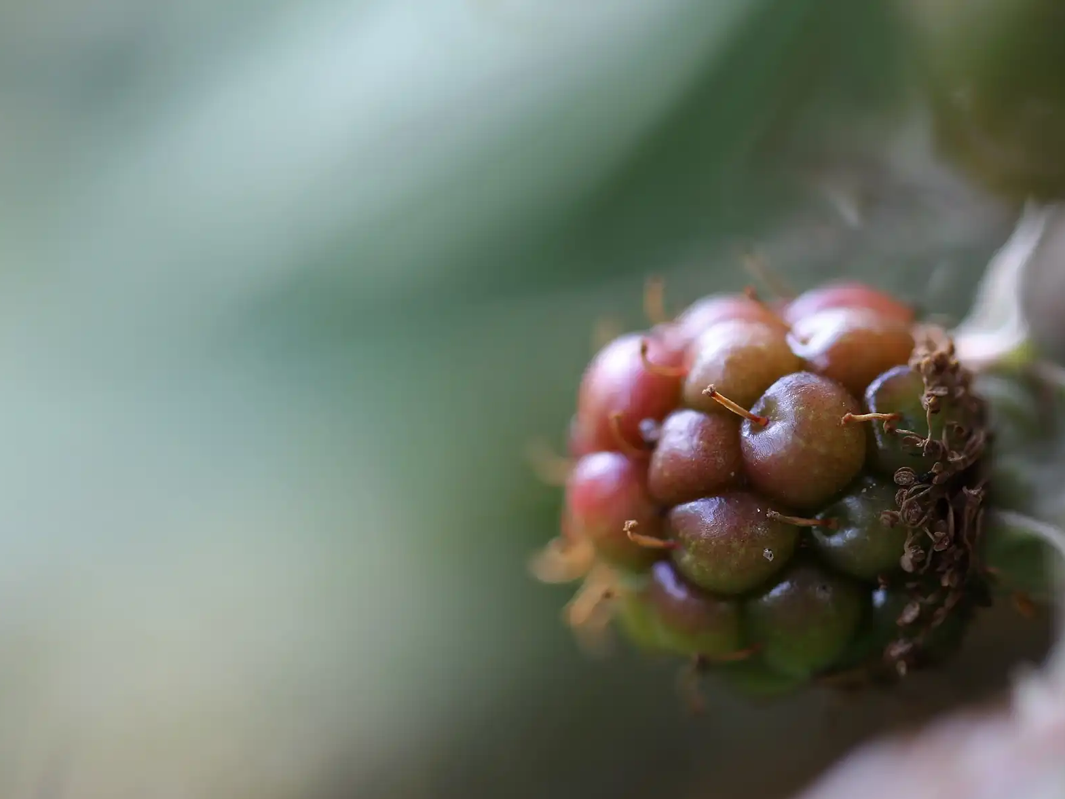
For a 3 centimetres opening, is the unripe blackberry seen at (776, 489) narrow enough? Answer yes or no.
yes
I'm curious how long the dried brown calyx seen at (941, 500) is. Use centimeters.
~1.3 centimetres
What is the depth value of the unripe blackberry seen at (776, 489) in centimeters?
~4.8 centimetres
